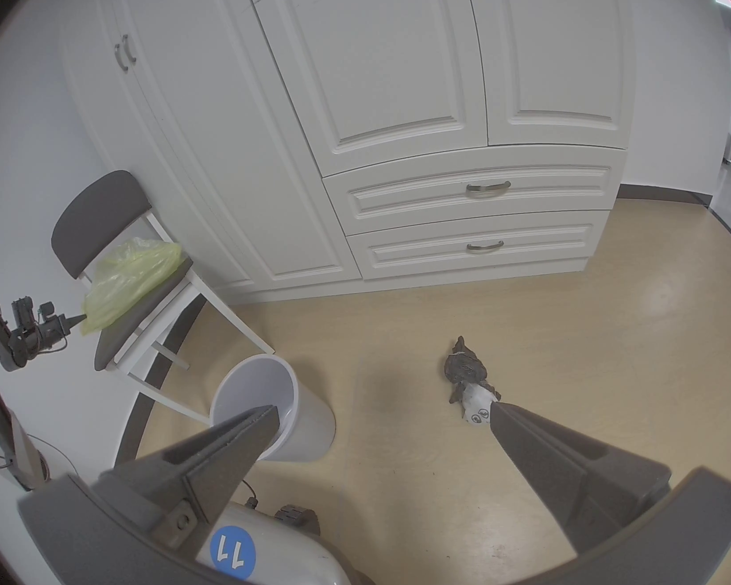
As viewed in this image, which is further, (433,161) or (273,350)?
(273,350)

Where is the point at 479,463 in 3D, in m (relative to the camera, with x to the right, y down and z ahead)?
(0.250, 0.381, 0.399)

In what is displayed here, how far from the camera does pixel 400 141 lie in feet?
1.453

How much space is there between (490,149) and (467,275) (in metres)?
0.409

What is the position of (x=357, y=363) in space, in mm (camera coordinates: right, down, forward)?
(-25, 212, 672)

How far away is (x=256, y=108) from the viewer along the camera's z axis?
40.8 cm

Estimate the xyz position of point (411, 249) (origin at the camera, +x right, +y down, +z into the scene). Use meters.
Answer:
(0.138, -0.126, 0.665)

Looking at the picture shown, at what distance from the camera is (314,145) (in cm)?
47.2

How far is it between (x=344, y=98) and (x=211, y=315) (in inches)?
44.99

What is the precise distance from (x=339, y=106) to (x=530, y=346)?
2.483ft

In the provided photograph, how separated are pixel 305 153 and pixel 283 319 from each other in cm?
62.8

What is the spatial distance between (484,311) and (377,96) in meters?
0.636

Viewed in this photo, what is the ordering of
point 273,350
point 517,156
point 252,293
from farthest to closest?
point 252,293 > point 273,350 > point 517,156

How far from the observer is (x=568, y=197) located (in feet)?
1.442

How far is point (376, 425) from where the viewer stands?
1.745 feet

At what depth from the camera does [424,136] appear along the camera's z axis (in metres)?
0.425

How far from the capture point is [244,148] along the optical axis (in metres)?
0.483

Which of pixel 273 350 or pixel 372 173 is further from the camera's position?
pixel 273 350

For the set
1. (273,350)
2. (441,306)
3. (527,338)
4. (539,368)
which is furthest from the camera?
(273,350)

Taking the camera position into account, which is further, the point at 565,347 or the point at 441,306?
the point at 441,306

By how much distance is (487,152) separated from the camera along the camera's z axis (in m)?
0.420

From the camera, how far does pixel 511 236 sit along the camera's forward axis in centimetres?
57.0

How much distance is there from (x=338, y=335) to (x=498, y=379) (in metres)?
0.504
